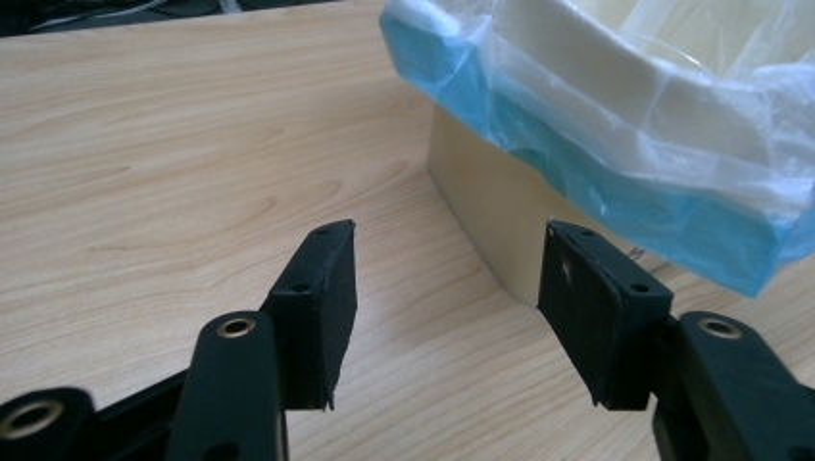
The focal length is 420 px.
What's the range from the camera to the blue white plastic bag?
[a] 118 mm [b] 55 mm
[a] 118 mm
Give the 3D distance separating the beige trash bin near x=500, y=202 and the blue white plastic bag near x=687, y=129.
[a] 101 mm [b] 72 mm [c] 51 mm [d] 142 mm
[a] 101 mm
